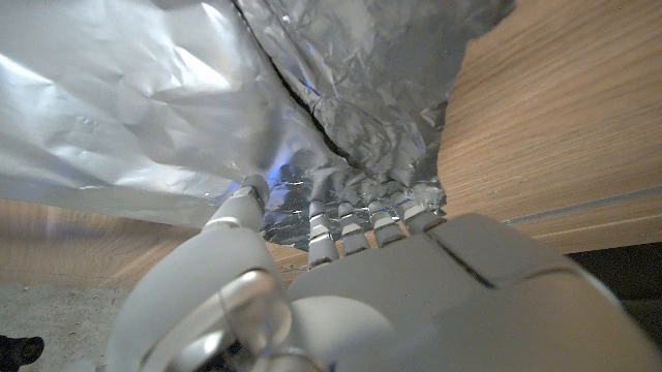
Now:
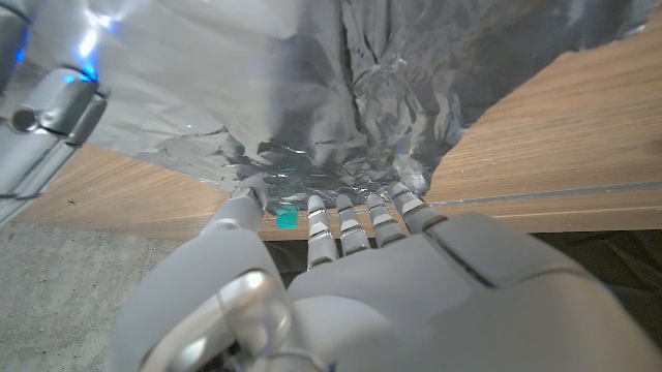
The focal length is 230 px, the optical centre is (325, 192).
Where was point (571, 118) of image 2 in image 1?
[583, 129]
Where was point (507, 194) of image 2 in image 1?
[557, 207]
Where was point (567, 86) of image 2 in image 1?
[561, 107]
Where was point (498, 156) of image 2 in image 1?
[526, 173]
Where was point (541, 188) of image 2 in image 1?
[594, 196]
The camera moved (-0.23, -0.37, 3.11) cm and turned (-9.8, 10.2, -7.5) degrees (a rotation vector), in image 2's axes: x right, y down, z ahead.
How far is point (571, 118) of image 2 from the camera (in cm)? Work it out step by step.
Match in image 1: (583, 129)
Lens distortion: small
Without the rotation = (583, 129) rotated by (9.8, -10.2, 7.5) degrees = (521, 127)
Parallax in x = 521 − 571 = -50 px
Pixels from centre = 521 − 325 = 196 px
Depth = (focal length × move right − pixels from centre × move ahead) / parallax = (230 × (-0.23) − 196 × 3.11) / (-50) = (-52.9 − 609.56) / (-50) = -662.46 / (-50) = 13.2 cm
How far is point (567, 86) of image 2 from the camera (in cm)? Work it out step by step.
Match in image 1: (561, 107)
Lens distortion: small, but non-square pixels can throw off triangulation
Depth ≈ 10.8 cm
